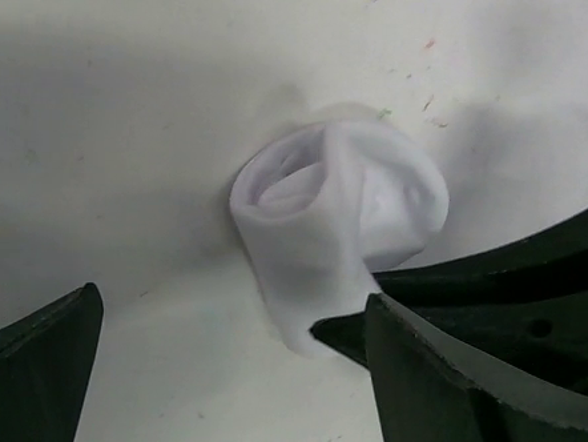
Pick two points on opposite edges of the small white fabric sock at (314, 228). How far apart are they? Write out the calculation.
True span ≈ 8.9 cm
Endpoints: (261, 288), (401, 131)
Span in the image = √((401 − 261)² + (288 − 131)²) = 210 px
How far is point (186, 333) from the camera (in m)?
0.205
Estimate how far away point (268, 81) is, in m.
0.189
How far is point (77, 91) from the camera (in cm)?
15.0
